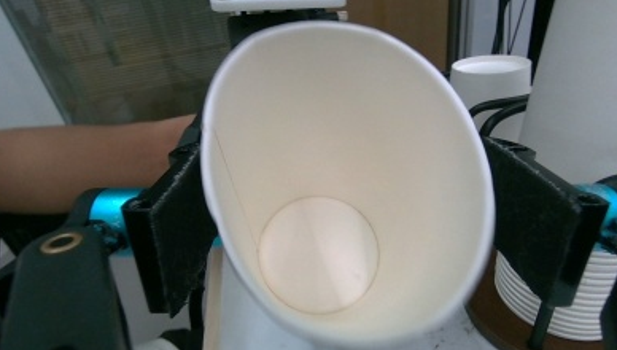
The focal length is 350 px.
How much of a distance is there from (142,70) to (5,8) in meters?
0.624

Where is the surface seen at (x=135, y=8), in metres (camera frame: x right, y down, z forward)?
(-0.891, -0.861, 1.813)

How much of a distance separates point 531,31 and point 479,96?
4.461 feet

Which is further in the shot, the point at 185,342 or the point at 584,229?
the point at 185,342

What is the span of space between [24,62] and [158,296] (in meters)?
2.344

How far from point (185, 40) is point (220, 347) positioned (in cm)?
198.6

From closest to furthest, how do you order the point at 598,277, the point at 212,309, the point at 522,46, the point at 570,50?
the point at 570,50, the point at 598,277, the point at 212,309, the point at 522,46

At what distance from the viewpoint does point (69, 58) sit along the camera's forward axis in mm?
1867

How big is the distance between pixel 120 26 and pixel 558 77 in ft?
7.020

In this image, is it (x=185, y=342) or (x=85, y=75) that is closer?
(x=185, y=342)

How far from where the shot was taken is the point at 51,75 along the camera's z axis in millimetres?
1887

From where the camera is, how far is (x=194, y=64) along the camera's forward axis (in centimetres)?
199.5

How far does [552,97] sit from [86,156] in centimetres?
33.0

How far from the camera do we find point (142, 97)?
2022 mm

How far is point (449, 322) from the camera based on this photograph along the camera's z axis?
23.3cm

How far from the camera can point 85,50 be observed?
1.861 meters

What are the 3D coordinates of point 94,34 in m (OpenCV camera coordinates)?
(-1.115, -0.735, 1.834)

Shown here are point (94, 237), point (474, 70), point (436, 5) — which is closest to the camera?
point (94, 237)

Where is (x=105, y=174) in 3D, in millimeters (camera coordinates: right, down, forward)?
(-171, -1, 296)

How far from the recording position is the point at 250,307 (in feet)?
0.898

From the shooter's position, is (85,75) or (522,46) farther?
(85,75)

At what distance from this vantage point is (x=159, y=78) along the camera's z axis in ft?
6.540

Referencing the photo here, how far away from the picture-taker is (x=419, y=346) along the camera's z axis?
22.2cm
